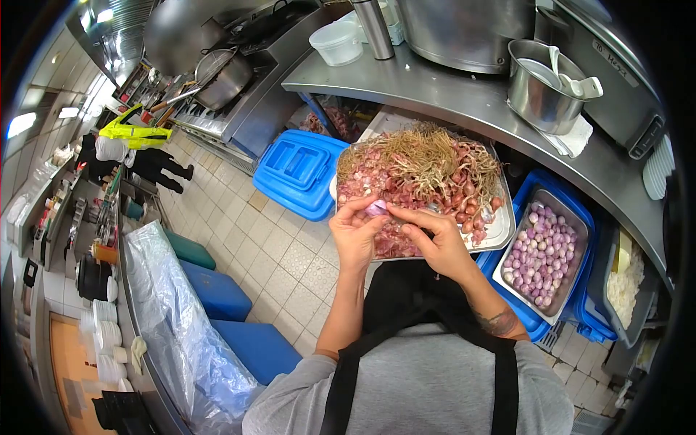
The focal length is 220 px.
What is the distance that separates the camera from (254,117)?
0.871 metres

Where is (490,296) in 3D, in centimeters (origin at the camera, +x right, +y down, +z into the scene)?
(23.3, 10.8, 27.6)

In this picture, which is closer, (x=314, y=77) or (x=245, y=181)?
(x=314, y=77)

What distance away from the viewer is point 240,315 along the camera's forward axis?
4.366 feet

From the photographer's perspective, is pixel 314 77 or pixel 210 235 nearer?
pixel 314 77

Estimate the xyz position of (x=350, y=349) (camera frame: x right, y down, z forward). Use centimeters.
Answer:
(1.7, 18.4, 29.8)

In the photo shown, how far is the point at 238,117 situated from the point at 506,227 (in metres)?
1.037

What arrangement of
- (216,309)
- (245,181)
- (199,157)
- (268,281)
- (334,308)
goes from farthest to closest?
(199,157)
(245,181)
(268,281)
(216,309)
(334,308)

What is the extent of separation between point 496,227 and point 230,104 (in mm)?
1120

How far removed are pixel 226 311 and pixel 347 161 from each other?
1178mm

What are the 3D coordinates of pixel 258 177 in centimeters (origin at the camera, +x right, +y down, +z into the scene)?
(-36.3, -21.7, 93.3)

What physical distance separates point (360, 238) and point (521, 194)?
0.559 m

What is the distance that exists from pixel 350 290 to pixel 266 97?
0.923 m

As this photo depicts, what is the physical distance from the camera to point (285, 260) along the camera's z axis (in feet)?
4.704

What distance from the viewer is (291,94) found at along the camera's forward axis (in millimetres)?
941

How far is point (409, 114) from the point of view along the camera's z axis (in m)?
0.631

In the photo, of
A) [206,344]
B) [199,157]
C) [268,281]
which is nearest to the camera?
[206,344]

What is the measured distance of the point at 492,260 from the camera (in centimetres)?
51.5

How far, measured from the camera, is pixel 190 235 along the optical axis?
79.99 inches

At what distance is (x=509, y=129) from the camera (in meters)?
0.372

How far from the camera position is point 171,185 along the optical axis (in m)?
2.539

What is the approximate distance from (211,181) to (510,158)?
2613 millimetres

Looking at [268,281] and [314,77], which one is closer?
[314,77]
